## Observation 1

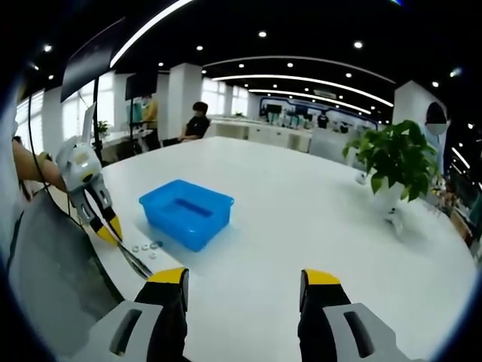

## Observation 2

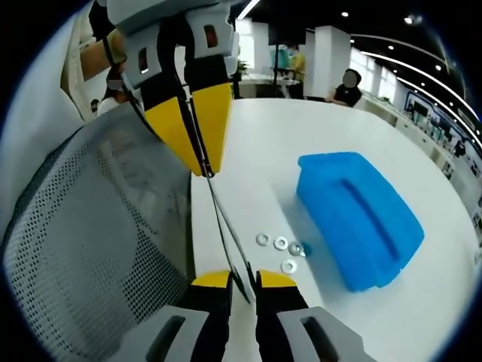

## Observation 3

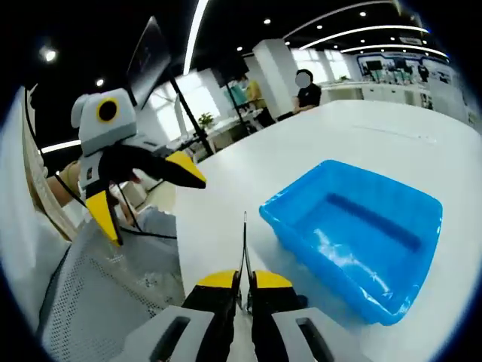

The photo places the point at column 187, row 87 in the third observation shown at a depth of 332.8 cm.
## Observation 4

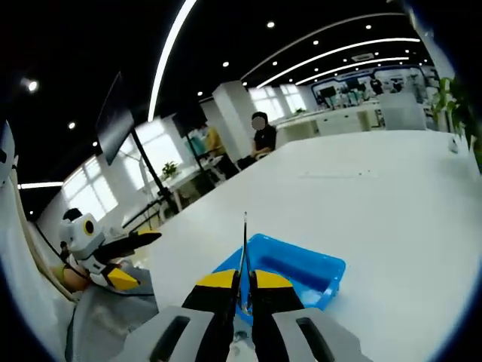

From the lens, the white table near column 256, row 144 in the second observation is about 31.8 cm away.
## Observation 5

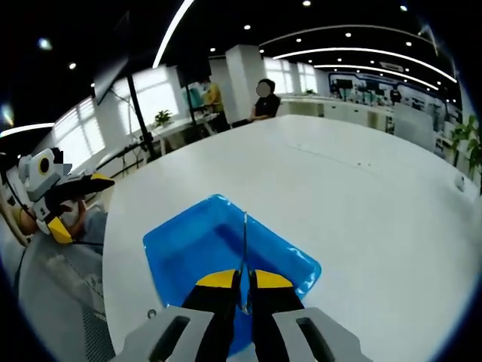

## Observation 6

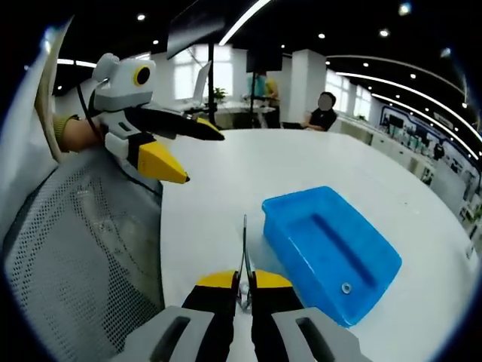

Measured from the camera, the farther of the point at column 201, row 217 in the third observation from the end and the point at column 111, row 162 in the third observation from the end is the point at column 111, row 162 in the third observation from the end.
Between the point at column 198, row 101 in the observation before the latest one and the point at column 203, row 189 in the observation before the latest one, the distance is 162.8 cm.
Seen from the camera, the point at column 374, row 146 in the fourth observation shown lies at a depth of 48.1 cm.
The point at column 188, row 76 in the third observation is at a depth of 323.5 cm.
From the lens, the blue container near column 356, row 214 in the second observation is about 18.1 cm away.
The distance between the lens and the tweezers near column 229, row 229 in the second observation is 17.5 cm.
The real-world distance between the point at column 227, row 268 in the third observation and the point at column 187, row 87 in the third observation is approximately 452.4 cm.
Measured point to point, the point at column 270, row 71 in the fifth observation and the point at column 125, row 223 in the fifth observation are 584.9 cm apart.
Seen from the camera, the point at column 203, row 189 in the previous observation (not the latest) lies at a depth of 34.8 cm.
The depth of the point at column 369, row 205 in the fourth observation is 26.3 cm.
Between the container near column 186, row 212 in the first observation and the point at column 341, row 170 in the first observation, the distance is 87.6 cm.
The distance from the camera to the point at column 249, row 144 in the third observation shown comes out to 62.4 cm.
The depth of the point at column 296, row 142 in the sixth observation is 60.1 cm.
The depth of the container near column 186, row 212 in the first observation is 34.0 cm.
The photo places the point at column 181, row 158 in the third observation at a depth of 14.2 cm.
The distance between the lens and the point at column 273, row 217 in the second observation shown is 18.8 cm.
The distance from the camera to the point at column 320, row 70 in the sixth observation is 277.3 cm.
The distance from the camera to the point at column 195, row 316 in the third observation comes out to 4.8 cm.
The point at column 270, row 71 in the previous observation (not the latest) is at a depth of 418.2 cm.
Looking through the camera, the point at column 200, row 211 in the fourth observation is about 65.2 cm away.
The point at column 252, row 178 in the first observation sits 55.0 cm from the camera.
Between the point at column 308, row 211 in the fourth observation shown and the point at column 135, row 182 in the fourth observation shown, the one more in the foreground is the point at column 308, row 211 in the fourth observation shown.
